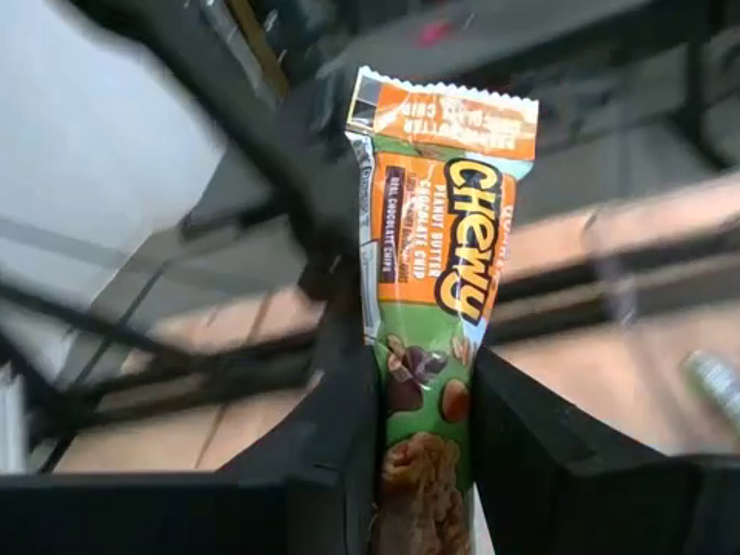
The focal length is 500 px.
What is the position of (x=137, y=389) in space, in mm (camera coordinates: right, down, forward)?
(-257, 124, 552)

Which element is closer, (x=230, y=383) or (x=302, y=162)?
(x=302, y=162)

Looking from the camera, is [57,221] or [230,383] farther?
[57,221]

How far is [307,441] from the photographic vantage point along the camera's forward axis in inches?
2.54

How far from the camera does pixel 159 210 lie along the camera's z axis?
11.234ft

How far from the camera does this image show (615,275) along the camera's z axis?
43.3 centimetres

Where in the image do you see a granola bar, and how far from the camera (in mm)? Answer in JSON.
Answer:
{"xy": [432, 322], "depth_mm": 91}

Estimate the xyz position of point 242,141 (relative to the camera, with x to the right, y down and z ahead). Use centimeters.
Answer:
(-9.4, -10.1, 37.1)

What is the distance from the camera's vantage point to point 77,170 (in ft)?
9.95

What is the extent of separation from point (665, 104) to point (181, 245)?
2931 mm

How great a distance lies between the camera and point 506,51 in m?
0.70

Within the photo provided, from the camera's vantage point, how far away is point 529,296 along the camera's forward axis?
45.2 centimetres

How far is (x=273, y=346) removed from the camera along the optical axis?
522mm

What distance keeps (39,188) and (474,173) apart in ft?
11.47

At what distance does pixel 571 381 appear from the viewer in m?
0.38

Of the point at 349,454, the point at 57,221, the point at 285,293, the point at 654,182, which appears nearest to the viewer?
the point at 349,454

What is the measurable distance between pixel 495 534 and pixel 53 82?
347.3cm

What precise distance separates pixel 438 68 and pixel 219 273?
2226 millimetres
